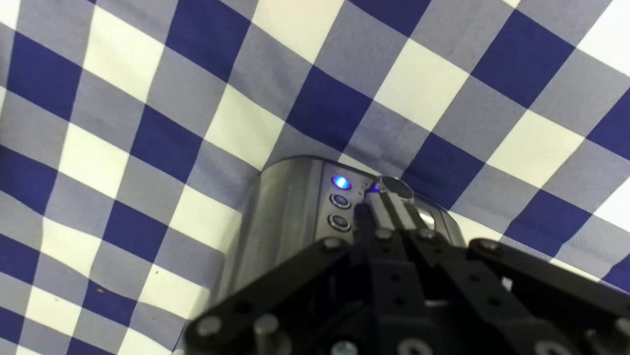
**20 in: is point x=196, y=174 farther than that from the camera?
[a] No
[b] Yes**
a

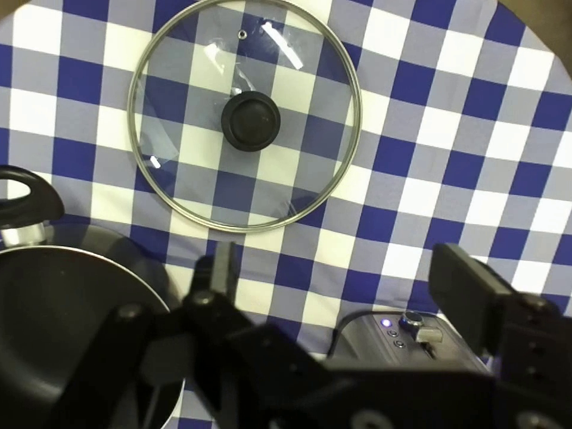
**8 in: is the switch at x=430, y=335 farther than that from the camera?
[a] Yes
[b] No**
a

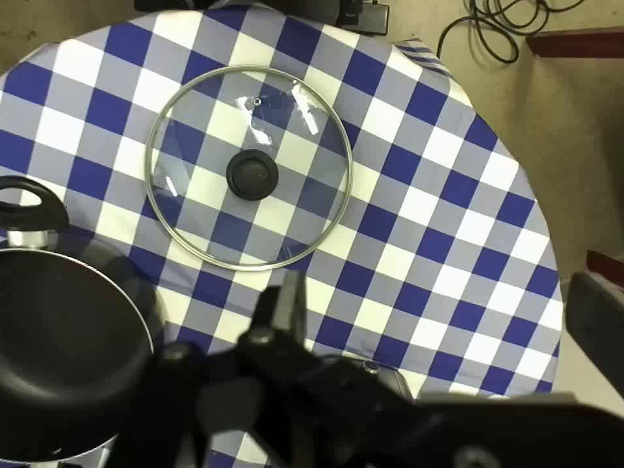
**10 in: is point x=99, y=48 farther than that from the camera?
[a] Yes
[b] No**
a

